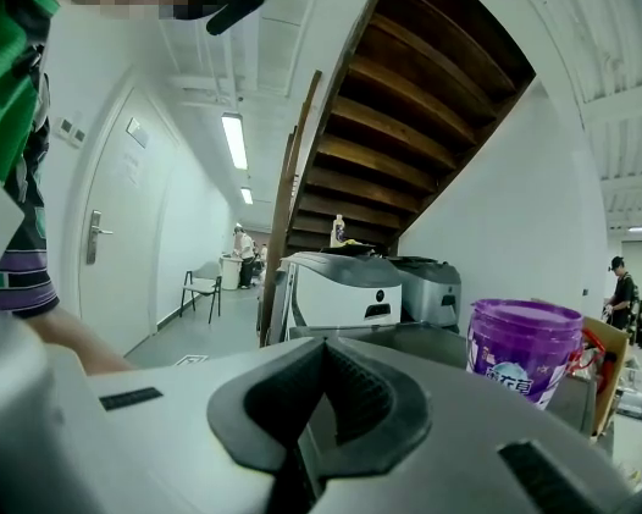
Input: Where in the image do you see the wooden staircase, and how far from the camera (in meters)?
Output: <404, 125>, 1.1 m
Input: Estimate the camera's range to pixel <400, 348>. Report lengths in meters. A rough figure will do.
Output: Roughly 0.4 m from the viewpoint.
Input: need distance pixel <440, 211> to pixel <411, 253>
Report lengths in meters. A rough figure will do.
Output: Around 0.5 m, point to point.
